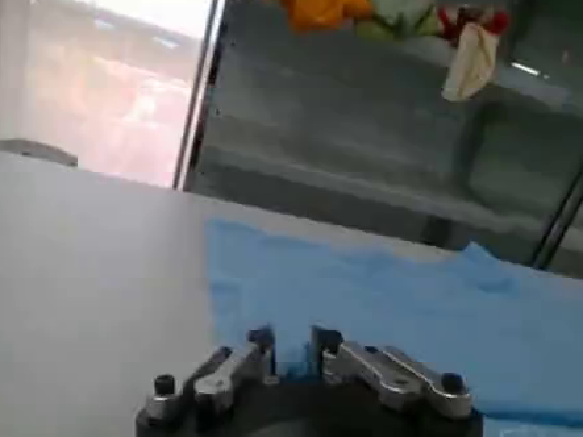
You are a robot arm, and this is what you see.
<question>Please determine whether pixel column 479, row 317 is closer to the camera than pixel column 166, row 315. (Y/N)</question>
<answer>N</answer>
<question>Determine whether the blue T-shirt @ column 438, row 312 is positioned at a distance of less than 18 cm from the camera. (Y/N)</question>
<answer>N</answer>
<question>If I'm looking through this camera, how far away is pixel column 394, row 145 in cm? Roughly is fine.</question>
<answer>Pixel column 394, row 145 is at a depth of 150 cm.</answer>
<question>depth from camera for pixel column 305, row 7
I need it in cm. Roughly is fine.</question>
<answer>Pixel column 305, row 7 lies at roughly 91 cm from the camera.</answer>
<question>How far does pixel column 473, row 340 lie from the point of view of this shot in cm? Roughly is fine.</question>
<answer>The estimated depth of pixel column 473, row 340 from the camera is 37 cm.</answer>
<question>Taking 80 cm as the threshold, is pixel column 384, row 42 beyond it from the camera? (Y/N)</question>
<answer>Y</answer>
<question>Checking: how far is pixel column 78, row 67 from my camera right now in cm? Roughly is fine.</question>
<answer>Relative to the camera, pixel column 78, row 67 sits at a depth of 141 cm.</answer>
